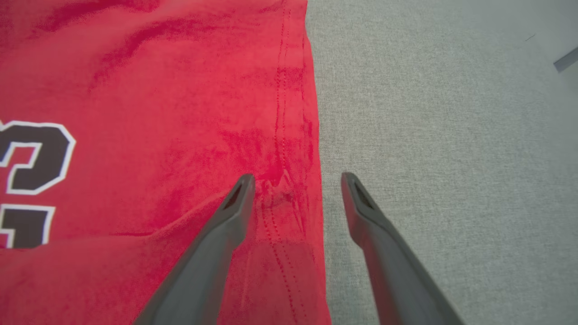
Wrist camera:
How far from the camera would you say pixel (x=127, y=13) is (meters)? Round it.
I'd say 0.16 meters.
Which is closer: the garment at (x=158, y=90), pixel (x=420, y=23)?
The garment at (x=158, y=90) is the nearer one.
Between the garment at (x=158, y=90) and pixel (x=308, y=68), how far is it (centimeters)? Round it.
Best guess: 11 centimeters.
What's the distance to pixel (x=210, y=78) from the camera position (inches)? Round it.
About 6 inches.
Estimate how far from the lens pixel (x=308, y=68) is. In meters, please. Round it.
It's roughly 0.17 meters from the lens.
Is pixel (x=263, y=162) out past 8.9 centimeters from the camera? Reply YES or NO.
YES
